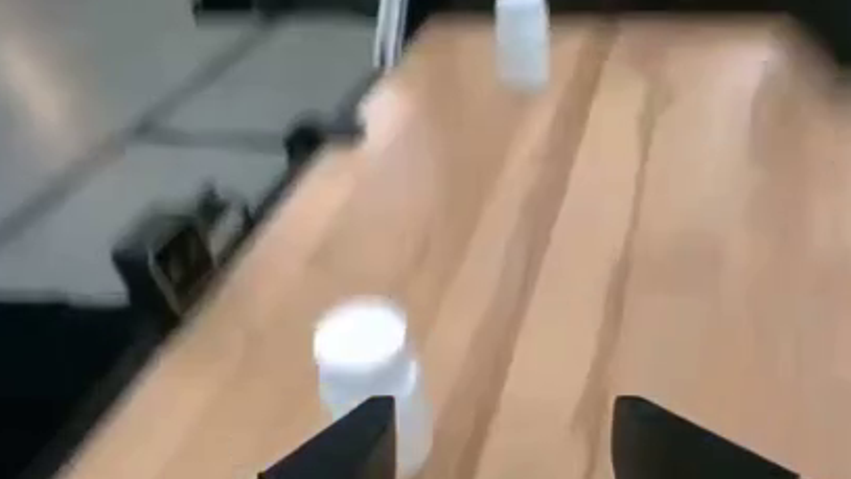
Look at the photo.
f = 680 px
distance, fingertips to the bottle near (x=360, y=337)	14.5 centimetres
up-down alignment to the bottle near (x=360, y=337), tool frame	4.2 centimetres down
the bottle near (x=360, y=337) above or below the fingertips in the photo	above
